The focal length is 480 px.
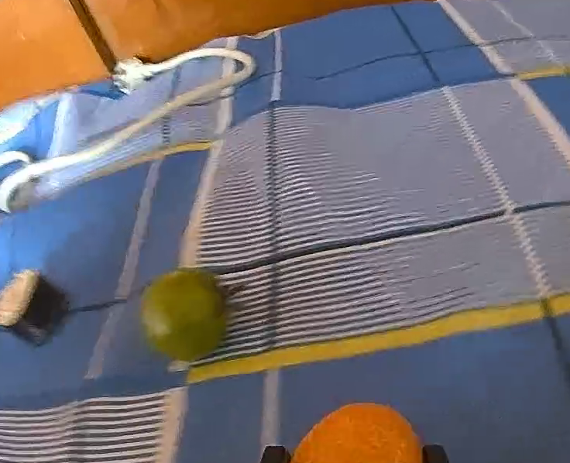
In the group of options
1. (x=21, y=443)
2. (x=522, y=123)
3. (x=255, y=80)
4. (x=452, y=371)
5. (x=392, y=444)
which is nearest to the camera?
(x=392, y=444)

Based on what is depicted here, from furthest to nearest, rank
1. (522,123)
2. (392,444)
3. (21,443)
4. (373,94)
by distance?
(373,94) > (522,123) > (21,443) > (392,444)

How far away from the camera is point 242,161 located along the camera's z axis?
24.8cm

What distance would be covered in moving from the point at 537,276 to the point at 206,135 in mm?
205

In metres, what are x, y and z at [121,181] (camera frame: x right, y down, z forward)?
(-0.099, -0.033, 0.278)

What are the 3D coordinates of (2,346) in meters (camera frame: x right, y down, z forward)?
(-0.153, 0.052, 0.217)

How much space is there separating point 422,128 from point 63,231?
208 millimetres

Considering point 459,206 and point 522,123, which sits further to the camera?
point 522,123

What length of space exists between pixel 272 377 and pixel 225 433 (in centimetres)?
2.4

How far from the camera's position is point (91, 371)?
183mm

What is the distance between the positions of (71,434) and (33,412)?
31 millimetres

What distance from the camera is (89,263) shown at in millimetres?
236

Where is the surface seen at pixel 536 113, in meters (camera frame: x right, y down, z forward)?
(0.123, -0.065, 0.213)

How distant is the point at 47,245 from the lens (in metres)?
0.26

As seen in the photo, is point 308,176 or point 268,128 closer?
point 308,176

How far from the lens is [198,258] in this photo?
0.21m

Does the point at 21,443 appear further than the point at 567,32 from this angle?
No

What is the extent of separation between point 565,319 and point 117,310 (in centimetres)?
18.1

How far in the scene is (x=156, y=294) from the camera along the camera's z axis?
0.16 meters

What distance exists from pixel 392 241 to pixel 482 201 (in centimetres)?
4.1

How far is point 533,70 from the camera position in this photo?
24.3 cm

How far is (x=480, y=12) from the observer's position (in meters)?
0.32

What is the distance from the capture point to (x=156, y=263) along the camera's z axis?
0.22m
